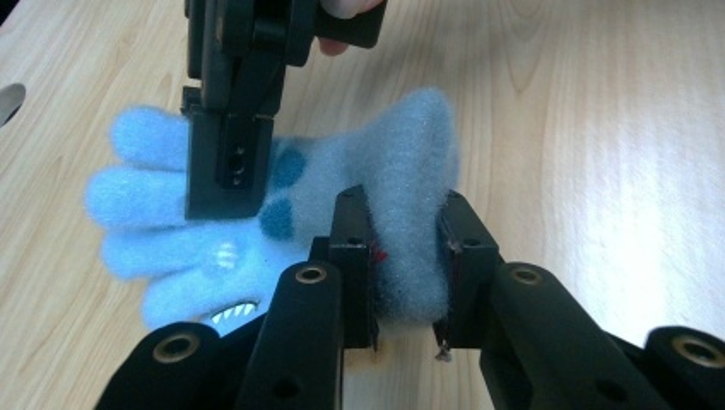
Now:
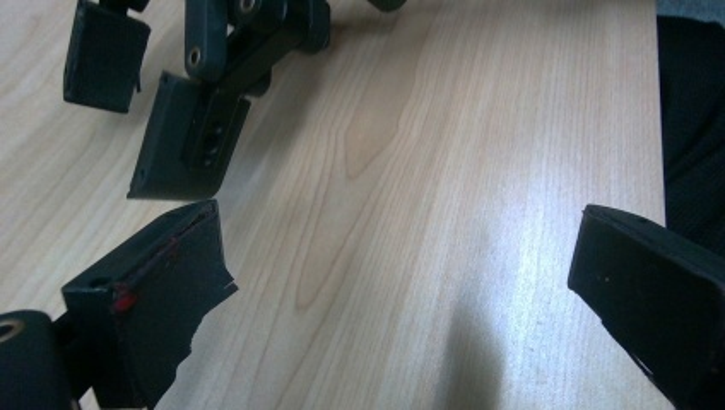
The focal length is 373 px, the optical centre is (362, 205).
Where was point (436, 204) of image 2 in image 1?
out of view
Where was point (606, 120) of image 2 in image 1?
out of view
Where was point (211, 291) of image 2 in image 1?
on the gripper
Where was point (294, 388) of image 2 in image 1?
out of view
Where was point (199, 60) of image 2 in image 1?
moved
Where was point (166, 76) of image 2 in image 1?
moved
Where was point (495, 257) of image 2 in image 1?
out of view
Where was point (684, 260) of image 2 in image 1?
on the gripper
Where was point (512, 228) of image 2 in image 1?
out of view
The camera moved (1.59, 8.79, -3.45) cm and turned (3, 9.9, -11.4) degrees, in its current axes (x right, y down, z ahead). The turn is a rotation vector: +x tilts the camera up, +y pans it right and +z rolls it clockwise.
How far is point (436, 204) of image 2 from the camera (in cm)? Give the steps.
In image 1: out of view, so can't triangulate
Estimated depth ≈ 15.5 cm
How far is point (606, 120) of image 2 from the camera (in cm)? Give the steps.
In image 1: out of view, so can't triangulate
Estimated depth ≈ 17.2 cm
